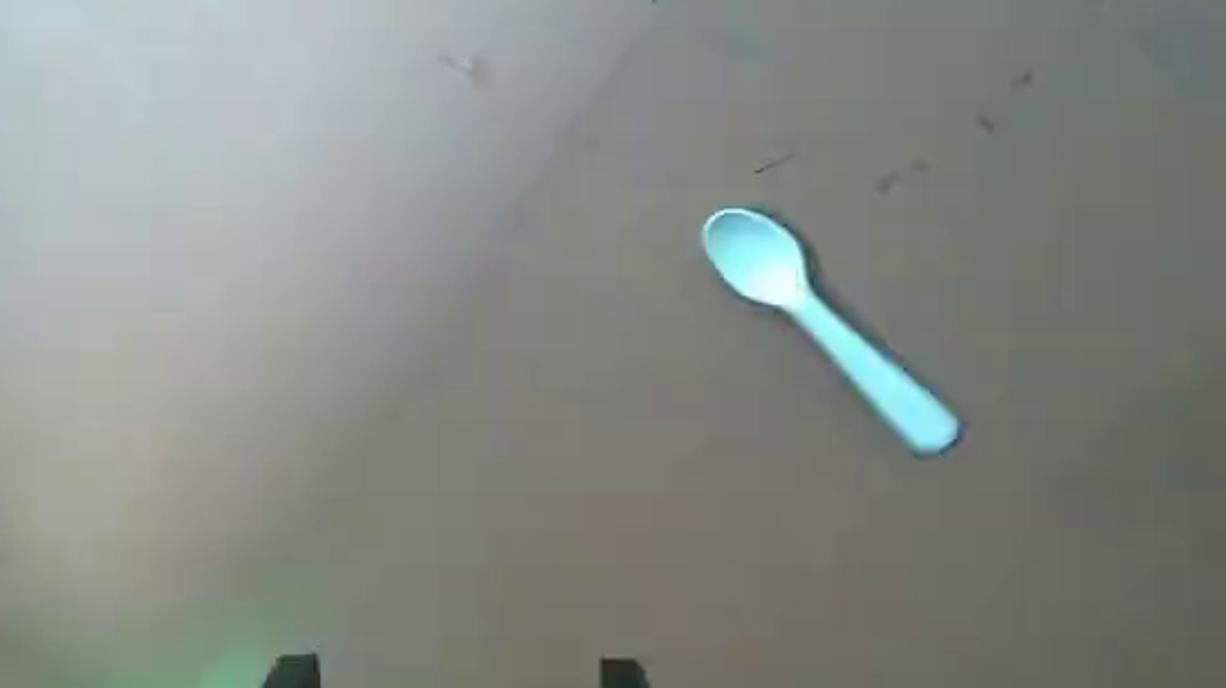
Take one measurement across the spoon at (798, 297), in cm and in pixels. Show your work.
Actual size ≈ 15.7 cm
Edge pixels: (716, 215), (947, 446)
Apparent size = √((947 - 716)² + (446 - 215)²) = 327 px
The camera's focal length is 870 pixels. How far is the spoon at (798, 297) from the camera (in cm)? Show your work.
Distance = focal length × actual size / apparent size = 870 × 15.7 / 327 = 41.8 cm
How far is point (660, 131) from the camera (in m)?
0.379
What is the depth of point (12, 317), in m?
0.514
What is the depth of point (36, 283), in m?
0.498
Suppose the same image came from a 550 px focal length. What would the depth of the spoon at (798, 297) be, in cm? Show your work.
Distance = focal length × actual size / apparent size = 550 × 15.7 / 327 = 26.4 cm
